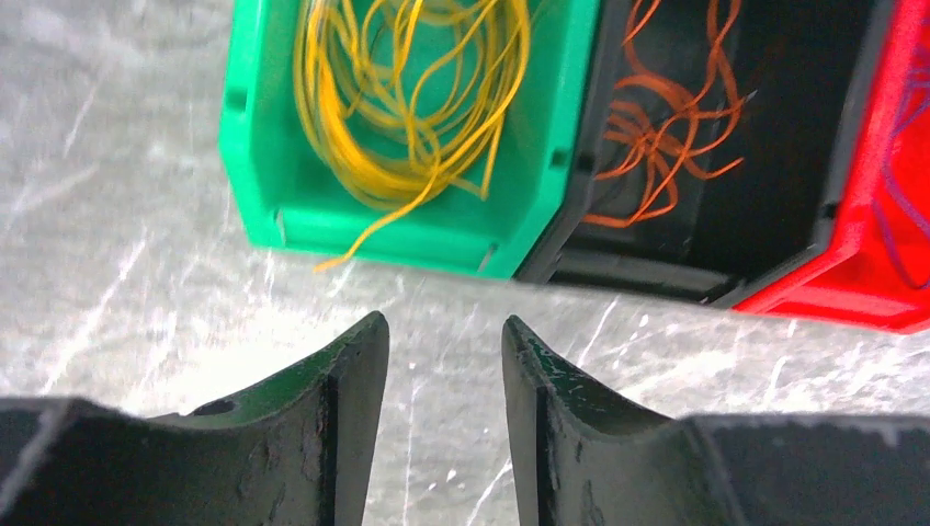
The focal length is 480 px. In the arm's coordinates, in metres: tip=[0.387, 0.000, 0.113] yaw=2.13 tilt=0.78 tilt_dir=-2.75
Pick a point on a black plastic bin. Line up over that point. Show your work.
Black plastic bin: pixel (747, 227)
Where the gripper would land: (420, 273)
Offset right in the picture ≈ 0.158 m
Offset up in the picture ≈ 0.028 m
Picture right, in the arm's axes = (cos(yaw), sin(yaw)) = (cos(2.13), sin(2.13)) = (-0.531, 0.848)
Picture up, in the arm's axes = (-sin(yaw), cos(yaw)) = (-0.848, -0.531)
Move = offset right * picture right + offset up * picture up = 0.158 * (-0.531, 0.848) + 0.028 * (-0.848, -0.531) = (-0.108, 0.119) m
Goal = tip + move = (0.387, 0.000) + (-0.108, 0.119) = (0.279, 0.119) m
Distance to move = sqrt((-0.108)^2 + 0.119^2) = 0.161 m
Lined up to begin with (within 0.02 m)? 0.161 >= 0.02, so no
